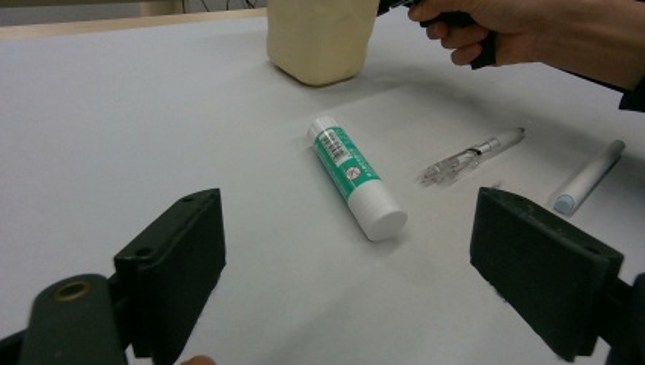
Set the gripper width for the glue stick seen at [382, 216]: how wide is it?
approx. 2.3 centimetres
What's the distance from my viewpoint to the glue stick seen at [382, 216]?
approx. 18.0 centimetres
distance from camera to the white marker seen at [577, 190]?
approx. 24.8 centimetres
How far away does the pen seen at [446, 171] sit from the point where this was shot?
approx. 24.7 centimetres
